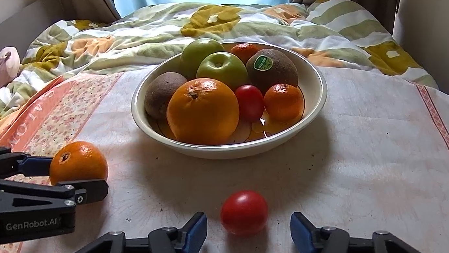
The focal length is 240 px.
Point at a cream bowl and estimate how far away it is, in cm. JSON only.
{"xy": [311, 81], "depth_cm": 24.5}
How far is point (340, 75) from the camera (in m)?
0.300
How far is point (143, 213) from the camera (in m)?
0.181
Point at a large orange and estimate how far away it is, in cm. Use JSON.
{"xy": [203, 114], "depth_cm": 18.0}
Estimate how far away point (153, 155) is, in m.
0.221
